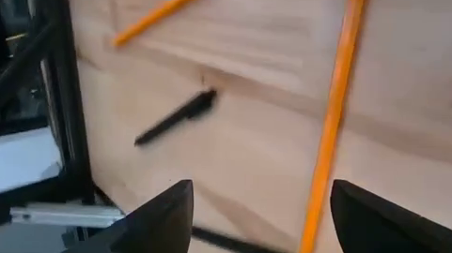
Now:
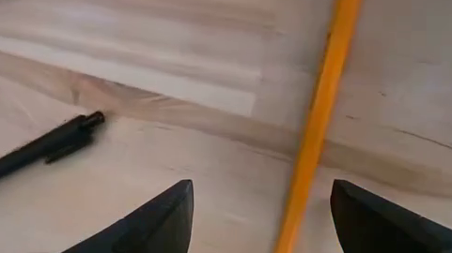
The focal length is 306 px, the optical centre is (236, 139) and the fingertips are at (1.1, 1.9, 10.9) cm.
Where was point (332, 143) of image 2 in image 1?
[348, 112]
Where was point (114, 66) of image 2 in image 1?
[222, 60]
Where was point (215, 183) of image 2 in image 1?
[278, 137]
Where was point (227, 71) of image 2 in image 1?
[284, 61]
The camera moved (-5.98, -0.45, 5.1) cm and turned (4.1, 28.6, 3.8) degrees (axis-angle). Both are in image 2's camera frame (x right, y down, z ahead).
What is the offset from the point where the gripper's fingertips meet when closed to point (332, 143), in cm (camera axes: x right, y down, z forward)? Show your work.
Match in image 1: (348, 112)
Lens distortion: small
With the camera's turn undone = (348, 112) rotated by (-4.1, -28.6, -3.8) degrees = (189, 133)
Disparity in x = 189 - 332 = -143 px
Pixels from centre = 189 - 236 = -47 px
Depth = (focal length × move right - pixels from centre × move ahead) / disparity = (306 × (-5.98) - (-47) × 5.1) / (-143) = (-1829.88 - (-239.7)) / (-143) = -1590.18 / (-143) = 11.1 cm
Right of the camera = (x - centre x) × depth / focal length = (332 - 236) × 11.1 / 306 = 3.5 cm
Down from the camera = (y - centre y) × depth / focal length = (143 - 139) × 11.1 / 306 = 0.1 cm
From the fingertips = (right, down, depth) - fingertips = (3.5, 0.1, 11.1) - (1.1, 1.9, 10.9) = (2.4, -1.8, 0.2) cm
Between the fingers? maybe
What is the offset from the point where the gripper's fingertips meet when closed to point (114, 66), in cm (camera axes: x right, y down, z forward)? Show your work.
Match in image 1: (222, 60)
Lens distortion: small
With the camera's turn undone = (222, 60) rotated by (-4.1, -28.6, -3.8) degrees = (47, 79)
Disparity in x = 47 - 114 = -67 px
Pixels from centre = 47 - 236 = -189 px
Depth = (focal length × move right - pixels from centre × move ahead) / disparity = (306 × (-5.98) - (-189) × 5.1) / (-67) = (-1829.88 - (-963.9)) / (-67) = -865.98 / (-67) = 12.9 cm
Right of the camera = (x - centre x) × depth / focal length = (114 - 236) × 12.9 / 306 = -5.1 cm
Down from the camera = (y - centre y) × depth / focal length = (66 - 139) × 12.9 / 306 = -3.1 cm
From the fingertips = (right, down, depth) - fingertips = (-5.1, -3.1, 12.9) - (1.1, 1.9, 10.9) = (-6.2, -5.0, 2.0) cm
Between the fingers? no
